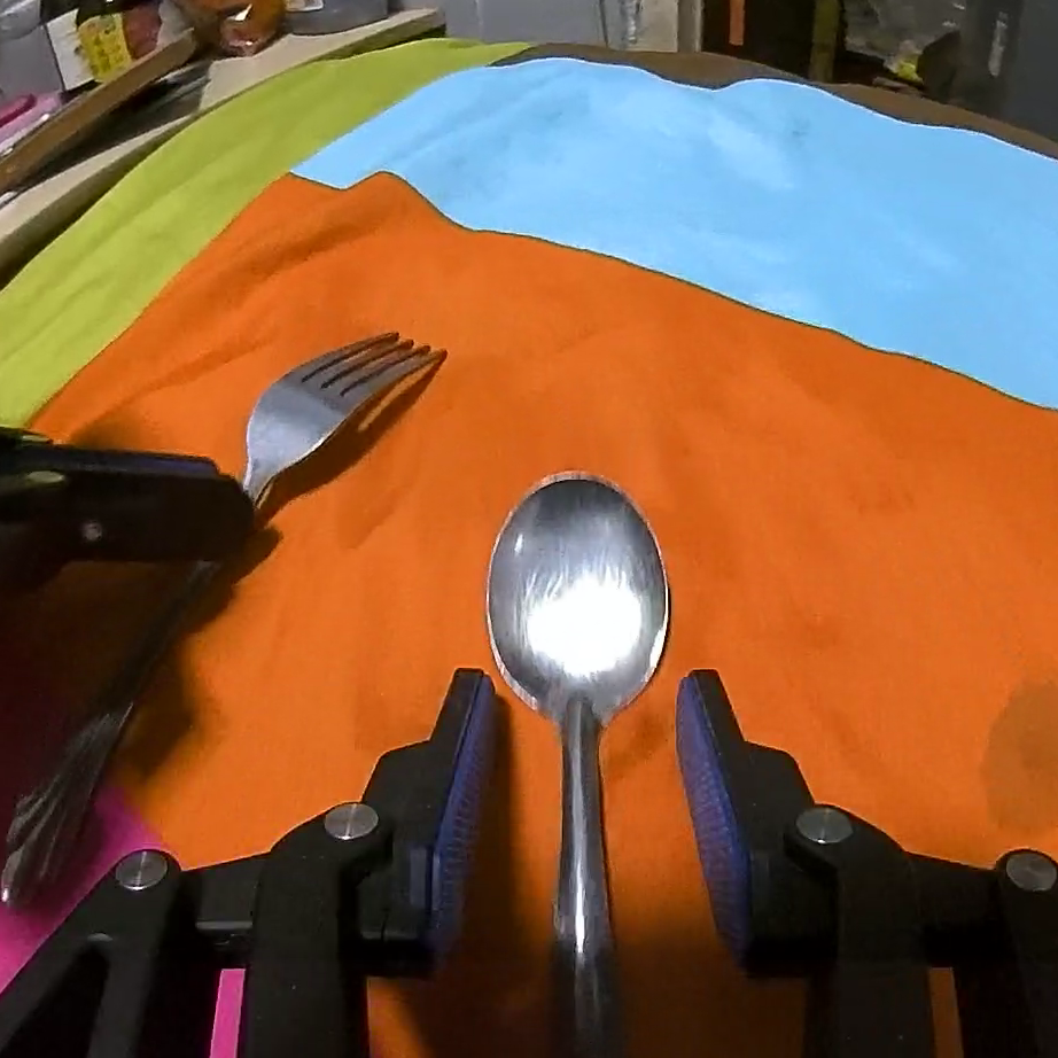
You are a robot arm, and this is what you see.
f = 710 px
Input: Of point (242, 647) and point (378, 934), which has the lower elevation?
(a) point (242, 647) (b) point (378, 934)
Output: (a)
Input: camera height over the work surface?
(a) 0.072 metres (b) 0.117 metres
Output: (b)
